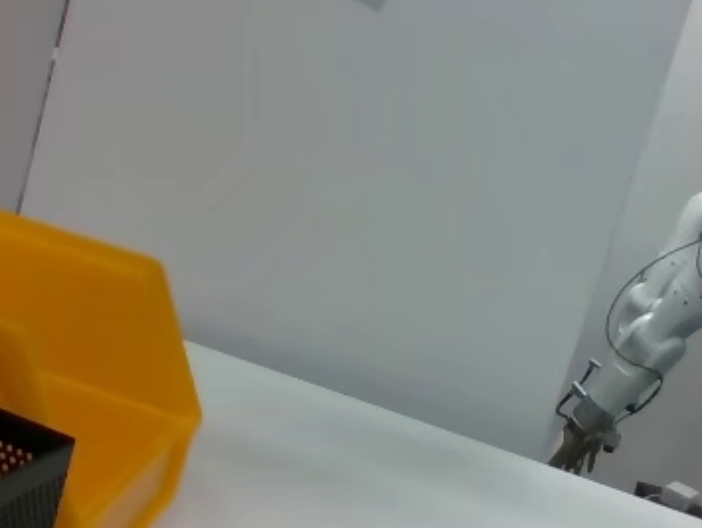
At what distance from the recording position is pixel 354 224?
822mm

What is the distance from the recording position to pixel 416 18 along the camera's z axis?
2.596 feet

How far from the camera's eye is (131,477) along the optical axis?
440 mm

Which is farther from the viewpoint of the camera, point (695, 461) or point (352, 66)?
point (695, 461)

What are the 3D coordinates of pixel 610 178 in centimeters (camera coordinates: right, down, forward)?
(16.9, -5.6, 79.5)

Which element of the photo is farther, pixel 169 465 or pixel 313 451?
pixel 313 451

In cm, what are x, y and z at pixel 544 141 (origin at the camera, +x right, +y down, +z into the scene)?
(12.7, -8.1, 79.5)

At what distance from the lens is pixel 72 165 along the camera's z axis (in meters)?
0.843

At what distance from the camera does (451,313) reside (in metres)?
0.824

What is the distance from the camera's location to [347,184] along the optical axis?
0.818 metres

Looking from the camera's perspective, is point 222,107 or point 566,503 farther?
point 222,107

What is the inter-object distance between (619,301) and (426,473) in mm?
1453

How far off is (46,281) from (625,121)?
0.428m

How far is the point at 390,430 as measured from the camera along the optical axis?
758 millimetres

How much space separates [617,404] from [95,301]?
1.621m

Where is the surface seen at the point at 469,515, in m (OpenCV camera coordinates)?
(0.064, 0.136, 0.659)

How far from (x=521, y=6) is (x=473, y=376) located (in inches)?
9.85

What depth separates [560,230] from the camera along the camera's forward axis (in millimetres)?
805

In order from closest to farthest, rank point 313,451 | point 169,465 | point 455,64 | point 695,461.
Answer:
point 169,465
point 313,451
point 455,64
point 695,461

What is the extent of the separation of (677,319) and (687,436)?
27.93 inches

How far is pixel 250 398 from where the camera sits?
29.24 inches

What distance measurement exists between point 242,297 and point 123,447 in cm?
34.8

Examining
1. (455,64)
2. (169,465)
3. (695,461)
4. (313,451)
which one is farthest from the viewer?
(695,461)
